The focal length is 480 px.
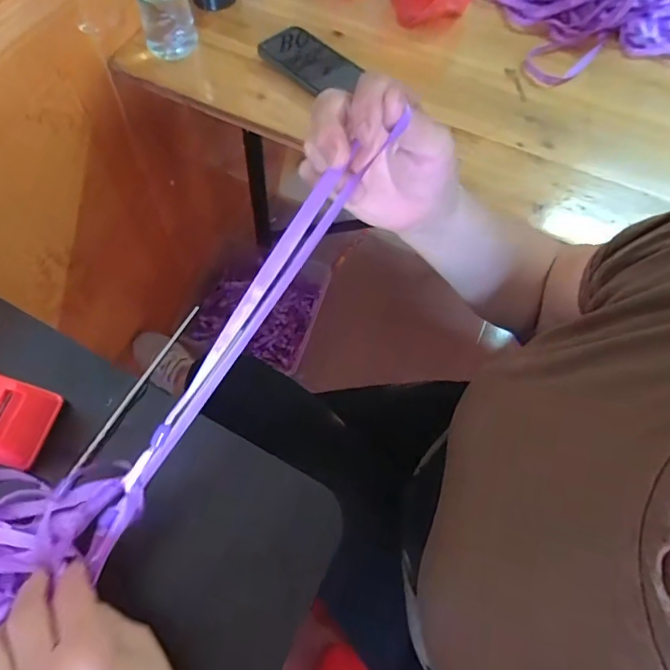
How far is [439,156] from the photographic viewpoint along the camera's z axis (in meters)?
0.291

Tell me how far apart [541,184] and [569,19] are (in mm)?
300

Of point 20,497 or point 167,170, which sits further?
point 167,170

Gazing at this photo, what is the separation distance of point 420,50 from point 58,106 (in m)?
0.498

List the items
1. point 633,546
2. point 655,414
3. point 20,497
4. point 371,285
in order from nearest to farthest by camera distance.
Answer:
point 633,546 → point 655,414 → point 20,497 → point 371,285

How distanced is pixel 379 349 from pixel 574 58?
1.966 ft

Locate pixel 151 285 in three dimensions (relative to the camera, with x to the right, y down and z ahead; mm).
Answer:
(-410, -113, 1031)

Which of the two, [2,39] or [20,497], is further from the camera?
[2,39]

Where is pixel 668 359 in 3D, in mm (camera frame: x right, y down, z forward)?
(160, 10, 250)

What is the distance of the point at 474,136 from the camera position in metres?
0.580

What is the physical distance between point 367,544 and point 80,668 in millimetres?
279

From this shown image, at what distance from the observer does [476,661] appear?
283mm

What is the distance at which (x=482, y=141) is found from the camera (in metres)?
0.579

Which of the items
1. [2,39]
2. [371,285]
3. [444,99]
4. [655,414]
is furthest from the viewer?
[371,285]

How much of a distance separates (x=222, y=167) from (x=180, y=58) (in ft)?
2.769

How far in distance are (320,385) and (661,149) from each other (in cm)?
69.4

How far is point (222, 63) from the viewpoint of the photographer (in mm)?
614

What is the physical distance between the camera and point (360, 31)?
644mm

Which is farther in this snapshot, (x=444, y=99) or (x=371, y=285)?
(x=371, y=285)

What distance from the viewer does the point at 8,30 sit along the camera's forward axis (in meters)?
0.456

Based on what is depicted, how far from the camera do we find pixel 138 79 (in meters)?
0.597

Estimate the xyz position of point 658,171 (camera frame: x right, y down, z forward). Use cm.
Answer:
(37.7, -19.7, 58.7)

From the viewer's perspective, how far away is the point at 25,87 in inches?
19.90
